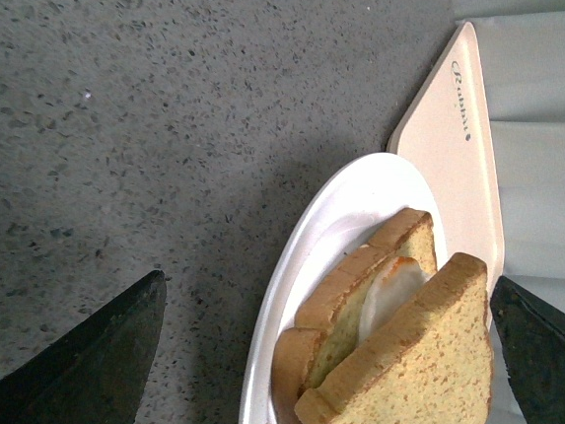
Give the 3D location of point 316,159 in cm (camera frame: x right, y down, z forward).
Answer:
(1.8, -2.9, 21.5)

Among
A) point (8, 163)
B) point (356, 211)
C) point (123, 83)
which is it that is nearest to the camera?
point (8, 163)

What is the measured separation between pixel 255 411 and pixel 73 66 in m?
0.127

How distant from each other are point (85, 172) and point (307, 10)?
0.487 ft

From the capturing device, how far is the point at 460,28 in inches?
15.69

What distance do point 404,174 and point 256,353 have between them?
14.2 centimetres

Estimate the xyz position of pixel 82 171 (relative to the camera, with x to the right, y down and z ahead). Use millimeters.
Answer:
(-60, -12, 118)

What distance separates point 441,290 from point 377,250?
0.146 ft

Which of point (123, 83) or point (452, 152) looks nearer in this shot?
point (123, 83)

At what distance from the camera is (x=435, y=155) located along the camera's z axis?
0.372 metres

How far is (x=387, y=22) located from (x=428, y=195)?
5.28 inches

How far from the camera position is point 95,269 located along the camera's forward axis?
0.122 metres

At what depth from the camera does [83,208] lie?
118mm

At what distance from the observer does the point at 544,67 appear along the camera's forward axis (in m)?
0.413

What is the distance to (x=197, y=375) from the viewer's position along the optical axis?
6.08 inches

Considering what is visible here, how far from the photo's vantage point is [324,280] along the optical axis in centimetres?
20.9

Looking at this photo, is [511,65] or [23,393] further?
[511,65]

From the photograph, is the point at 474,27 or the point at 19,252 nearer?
the point at 19,252

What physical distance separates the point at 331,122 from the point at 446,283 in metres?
0.108

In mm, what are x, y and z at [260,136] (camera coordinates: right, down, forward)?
(-10, -34, 180)

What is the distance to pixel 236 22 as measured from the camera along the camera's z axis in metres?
0.167

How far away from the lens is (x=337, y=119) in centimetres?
23.3

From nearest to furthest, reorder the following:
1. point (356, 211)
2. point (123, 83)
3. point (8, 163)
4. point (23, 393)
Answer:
1. point (23, 393)
2. point (8, 163)
3. point (123, 83)
4. point (356, 211)
